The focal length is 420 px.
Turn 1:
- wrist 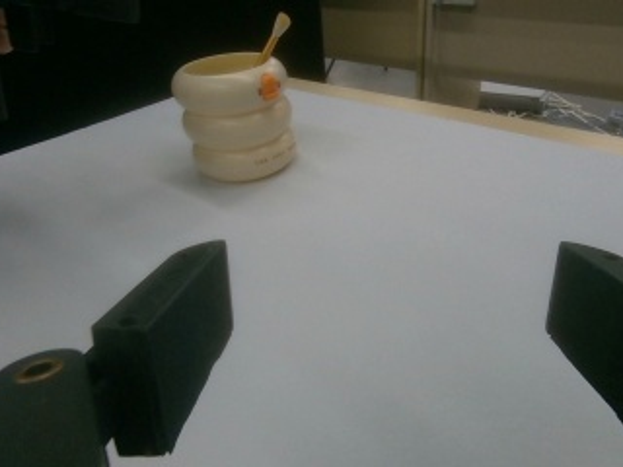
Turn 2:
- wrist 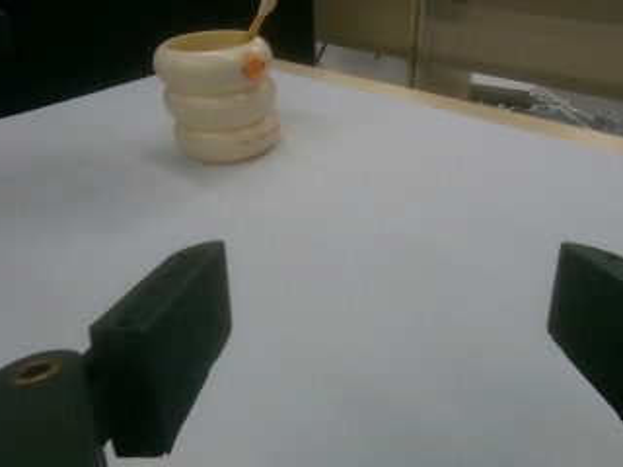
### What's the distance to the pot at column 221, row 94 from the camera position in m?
Depth: 0.356m.

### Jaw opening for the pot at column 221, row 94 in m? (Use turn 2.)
Looks like 0.100m.

